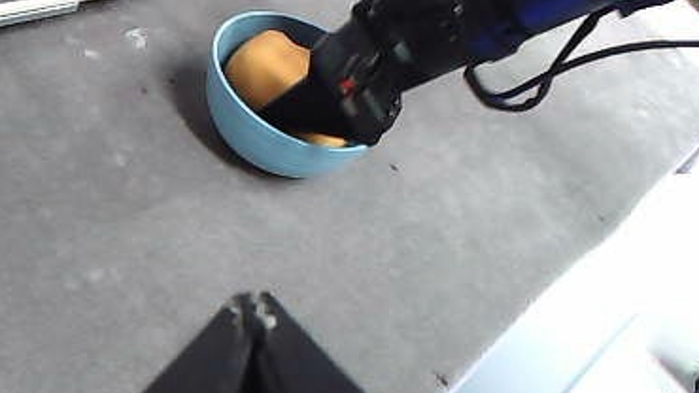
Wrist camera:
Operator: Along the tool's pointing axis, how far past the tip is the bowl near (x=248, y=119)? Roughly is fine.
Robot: about 0.36 m
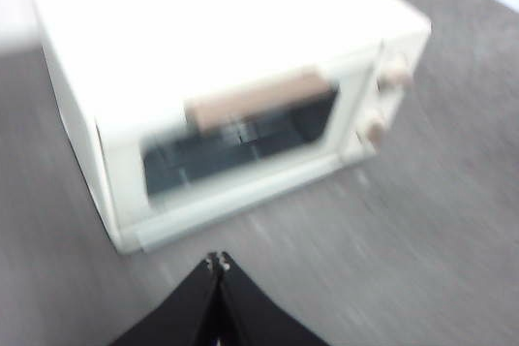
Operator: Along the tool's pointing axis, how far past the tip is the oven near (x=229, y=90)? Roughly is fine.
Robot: about 0.28 m
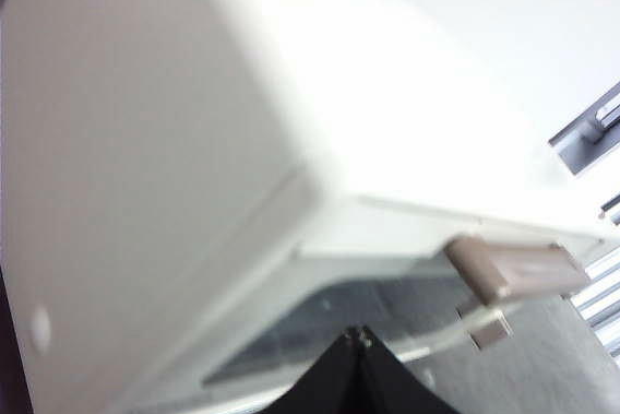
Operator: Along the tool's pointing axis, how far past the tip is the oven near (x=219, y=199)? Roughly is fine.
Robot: about 0.03 m
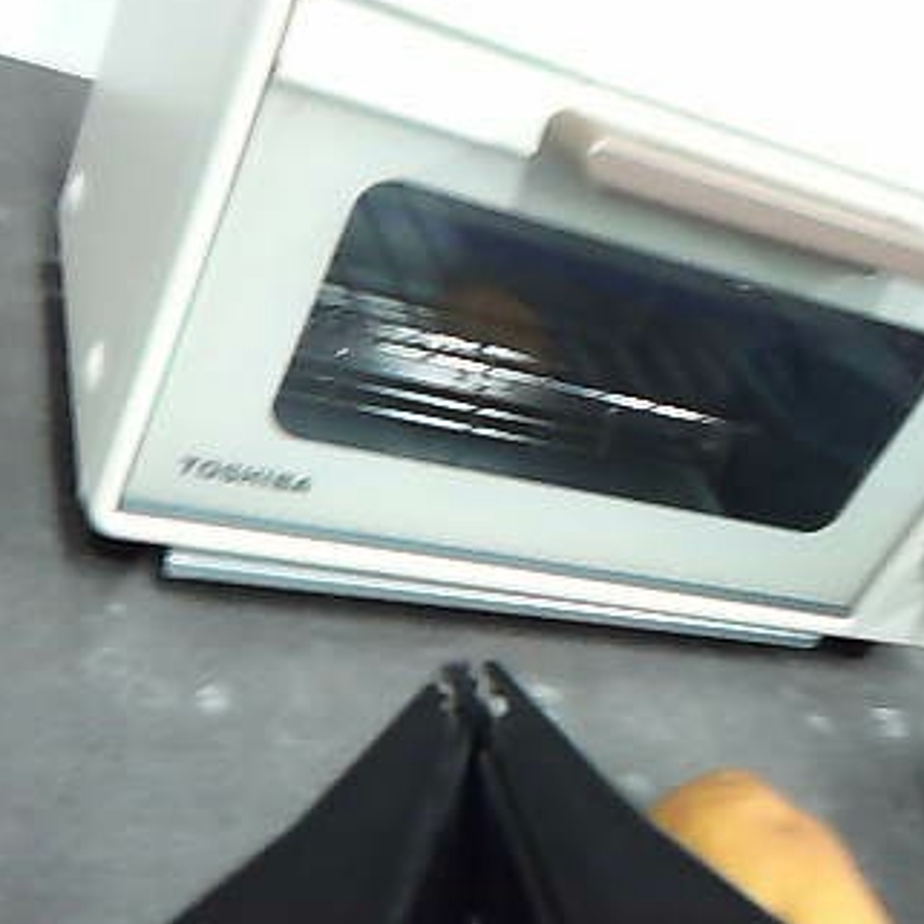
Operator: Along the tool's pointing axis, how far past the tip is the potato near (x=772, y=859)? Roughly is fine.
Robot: about 0.18 m
